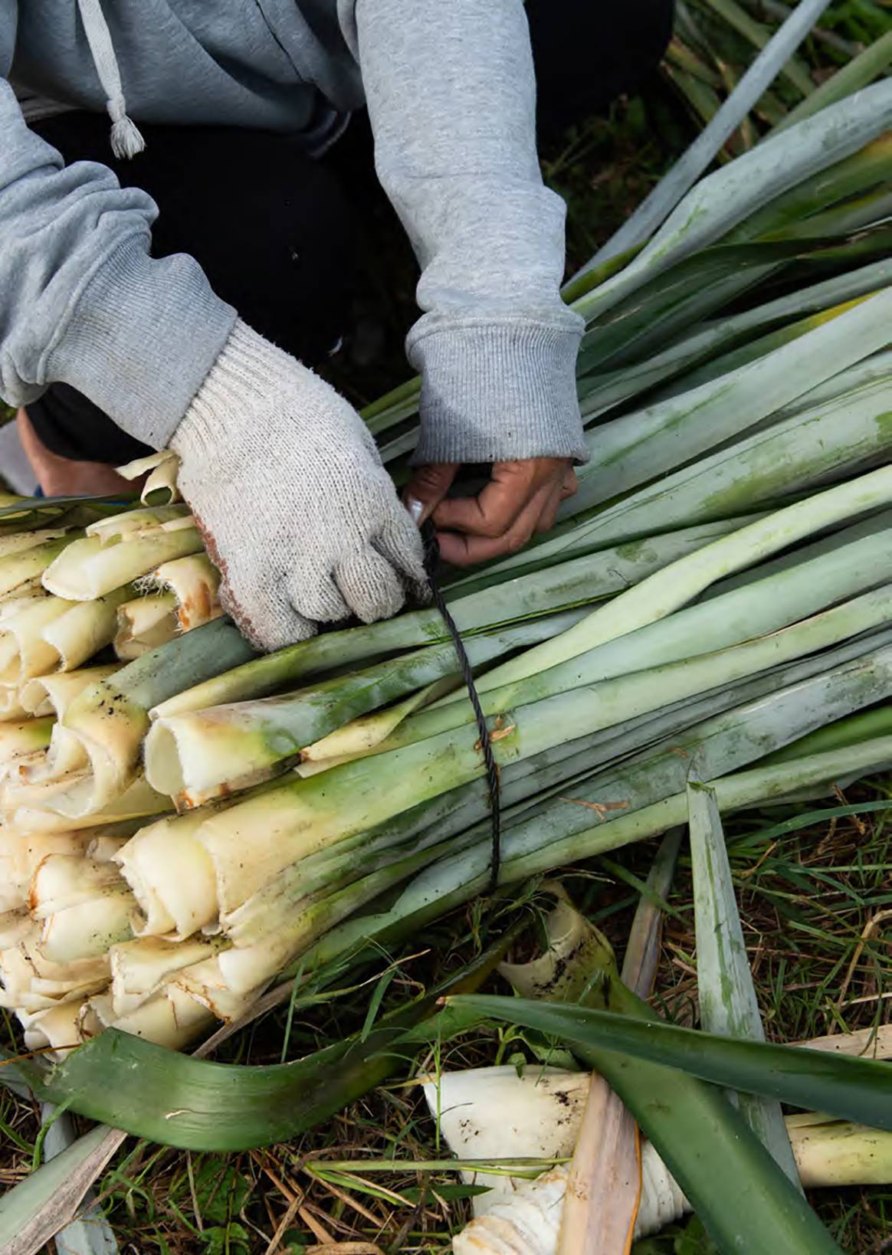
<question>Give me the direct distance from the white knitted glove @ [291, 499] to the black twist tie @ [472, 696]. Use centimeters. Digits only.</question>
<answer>14.8</answer>
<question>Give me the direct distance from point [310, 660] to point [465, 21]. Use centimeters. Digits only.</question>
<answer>38.1</answer>
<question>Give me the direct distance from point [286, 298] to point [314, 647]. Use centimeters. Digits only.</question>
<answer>31.4</answer>
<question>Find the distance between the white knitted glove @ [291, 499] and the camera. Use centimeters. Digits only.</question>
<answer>92.8</answer>
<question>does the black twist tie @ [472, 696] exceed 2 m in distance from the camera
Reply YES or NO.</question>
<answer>NO.</answer>
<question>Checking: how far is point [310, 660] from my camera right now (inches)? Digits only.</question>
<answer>37.8</answer>
